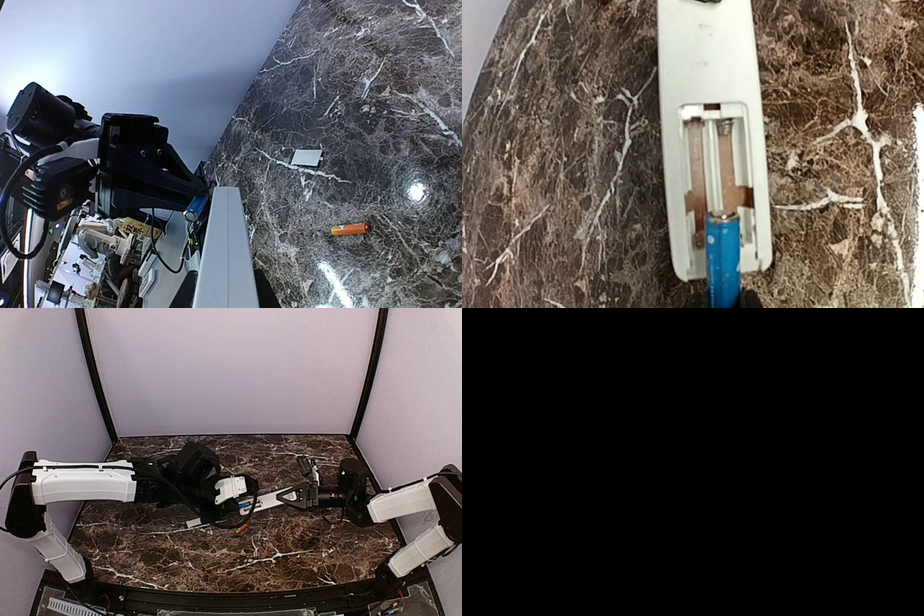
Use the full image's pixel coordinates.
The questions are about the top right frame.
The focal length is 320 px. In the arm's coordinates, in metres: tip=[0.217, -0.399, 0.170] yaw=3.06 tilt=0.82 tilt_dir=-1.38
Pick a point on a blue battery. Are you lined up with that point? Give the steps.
Blue battery: at (723, 268)
Where the gripper would land, going straight down: (724, 303)
Error right in the picture ~ 0.003 m
Error up in the picture ~ 0.012 m
Picture right, in the arm's axes = (cos(yaw), sin(yaw)) = (cos(3.06), sin(3.06)) = (-0.997, 0.082)
Picture up, in the arm's axes = (-sin(yaw), cos(yaw)) = (-0.082, -0.997)
Move = error right * picture right + error up * picture up = 0.003 * (-0.997, 0.082) + 0.012 * (-0.082, -0.997) = (-0.004, -0.012) m
New position = tip + move = (0.217, -0.399) + (-0.004, -0.012) = (0.213, -0.411) m
Length of the move = sqrt((-0.004)**2 + (-0.012)**2) = 0.013 m
Lined up (within 0.02 m)? 0.013 < 0.02, so yes
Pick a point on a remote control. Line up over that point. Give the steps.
Remote control: at (707, 48)
Where the gripper would land, going straight down: (724, 303)
Error right in the picture ~ -0.001 m
Error up in the picture ~ 0.084 m
Picture right, in the arm's axes = (cos(yaw), sin(yaw)) = (cos(3.06), sin(3.06)) = (-0.997, 0.082)
Picture up, in the arm's axes = (-sin(yaw), cos(yaw)) = (-0.082, -0.997)
Move = error right * picture right + error up * picture up = -0.001 * (-0.997, 0.082) + 0.084 * (-0.082, -0.997) = (-0.006, -0.084) m
New position = tip + move = (0.217, -0.399) + (-0.006, -0.084) = (0.211, -0.483) m
Length of the move = sqrt((-0.006)**2 + (-0.084)**2) = 0.084 m
Lined up to begin with (within 0.02 m)? 0.084 >= 0.02, so no
